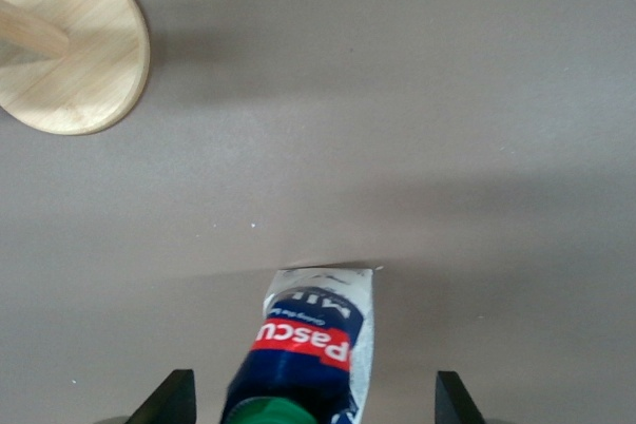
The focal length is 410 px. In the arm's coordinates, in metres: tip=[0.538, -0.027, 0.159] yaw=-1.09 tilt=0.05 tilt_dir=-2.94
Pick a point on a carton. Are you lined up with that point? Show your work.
Carton: pixel (316, 331)
Spot straight below the gripper: (315, 395)
Offset right in the image ≈ 0.001 m
Offset up in the image ≈ 0.024 m
Image right, in the arm's axes = (cos(yaw), sin(yaw)) = (cos(-1.09), sin(-1.09)) = (0.462, -0.887)
Image up, in the arm's axes = (-sin(yaw), cos(yaw)) = (0.887, 0.462)
Move = offset right × image right + offset up × image up = 0.001 × (0.462, -0.887) + 0.024 × (0.887, 0.462) = (0.022, 0.010) m
Goal = tip + move = (0.538, -0.027) + (0.022, 0.010) = (0.560, -0.017) m
Distance to move = √(0.022² + 0.010²) = 0.024 m
Lined up (within 0.02 m)? 0.024 ≥ 0.02, so no
